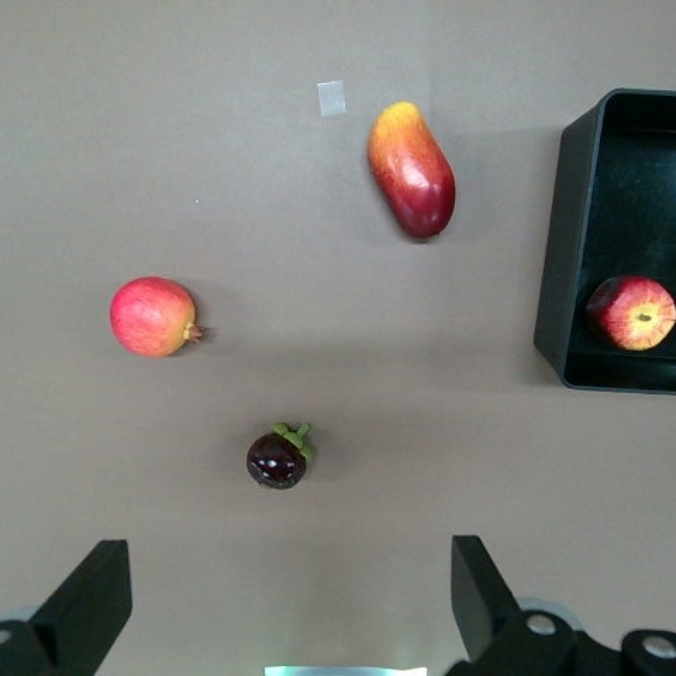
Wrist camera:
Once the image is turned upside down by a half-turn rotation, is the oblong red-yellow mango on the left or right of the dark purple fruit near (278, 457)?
left
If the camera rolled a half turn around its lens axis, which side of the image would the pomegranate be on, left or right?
right
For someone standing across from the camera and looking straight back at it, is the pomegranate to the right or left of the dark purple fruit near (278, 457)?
right
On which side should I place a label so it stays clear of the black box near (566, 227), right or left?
left
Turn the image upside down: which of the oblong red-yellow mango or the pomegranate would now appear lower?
the oblong red-yellow mango
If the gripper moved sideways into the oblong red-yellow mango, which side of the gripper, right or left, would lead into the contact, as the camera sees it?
right
